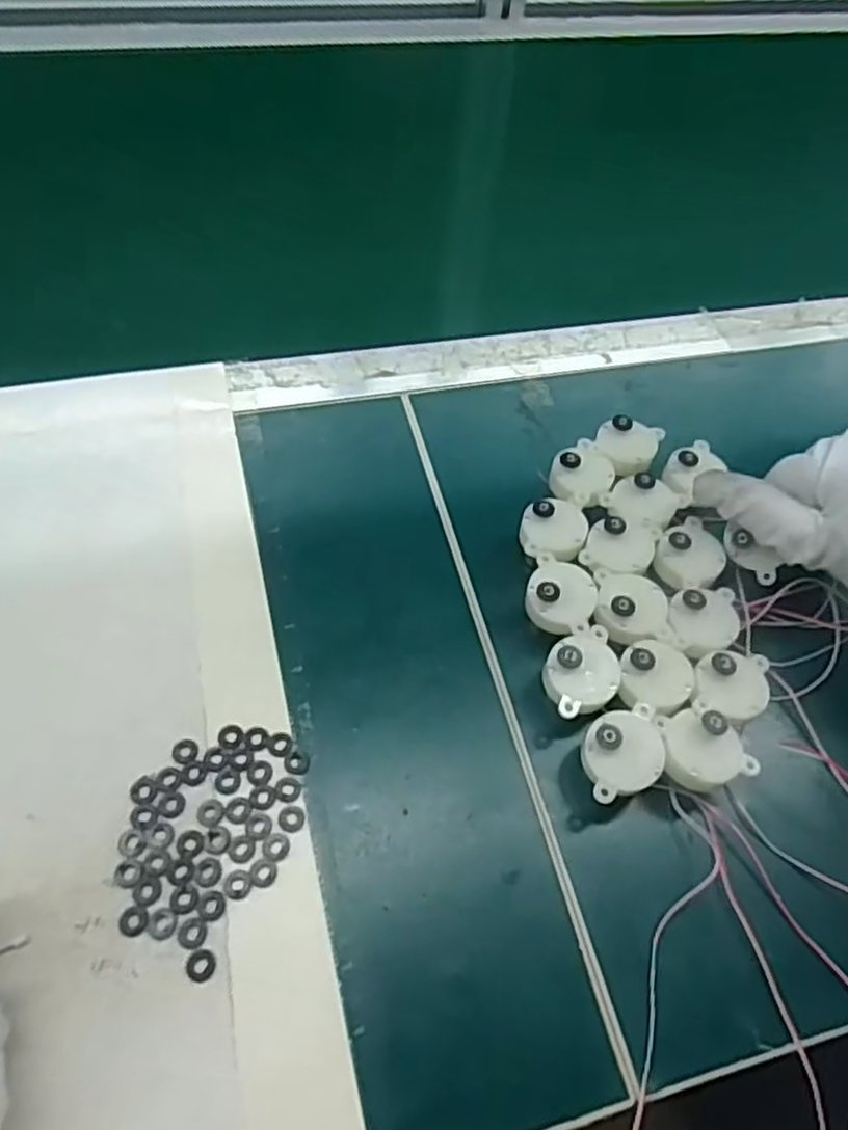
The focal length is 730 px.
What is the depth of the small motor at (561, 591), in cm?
34.2
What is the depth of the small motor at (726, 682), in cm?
32.3
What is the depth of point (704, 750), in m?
0.293
